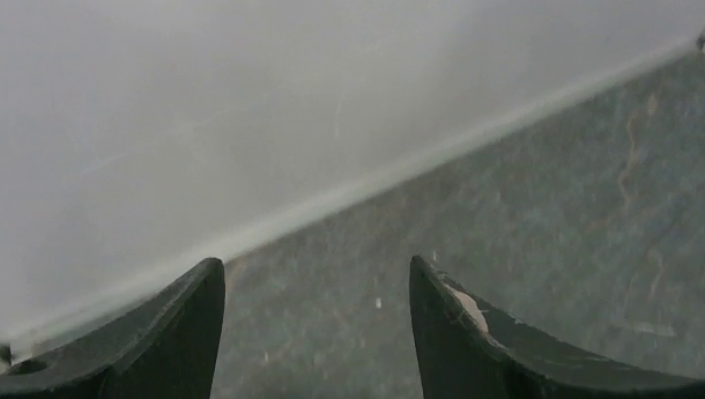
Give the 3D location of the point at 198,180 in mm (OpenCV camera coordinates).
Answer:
(-189, -22, 599)

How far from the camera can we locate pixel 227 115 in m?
0.54

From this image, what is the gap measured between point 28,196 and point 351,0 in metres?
0.39

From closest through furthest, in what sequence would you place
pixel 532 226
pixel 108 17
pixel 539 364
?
pixel 539 364 → pixel 108 17 → pixel 532 226

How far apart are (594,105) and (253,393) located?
0.64m

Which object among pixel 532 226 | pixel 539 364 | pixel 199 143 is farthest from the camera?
pixel 532 226

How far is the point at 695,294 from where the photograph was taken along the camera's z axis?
2.026ft

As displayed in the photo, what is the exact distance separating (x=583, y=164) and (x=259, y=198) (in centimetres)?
45.5

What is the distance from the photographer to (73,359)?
0.07m

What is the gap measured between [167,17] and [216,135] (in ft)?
0.51

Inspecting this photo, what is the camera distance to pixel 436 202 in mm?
715

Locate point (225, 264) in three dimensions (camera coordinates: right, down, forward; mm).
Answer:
(-181, 92, 700)

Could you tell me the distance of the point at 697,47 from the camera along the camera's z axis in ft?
2.66

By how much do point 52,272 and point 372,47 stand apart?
48.5 cm

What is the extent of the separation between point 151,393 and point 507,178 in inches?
27.21

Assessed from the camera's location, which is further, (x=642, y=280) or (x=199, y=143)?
(x=642, y=280)

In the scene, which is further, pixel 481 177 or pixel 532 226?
pixel 481 177

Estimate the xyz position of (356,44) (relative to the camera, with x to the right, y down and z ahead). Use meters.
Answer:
(0.003, -0.168, 0.544)

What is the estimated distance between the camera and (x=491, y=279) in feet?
2.14

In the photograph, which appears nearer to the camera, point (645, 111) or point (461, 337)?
point (461, 337)

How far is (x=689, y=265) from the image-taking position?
0.64m

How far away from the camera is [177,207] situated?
0.62m

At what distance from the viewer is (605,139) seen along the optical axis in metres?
0.74
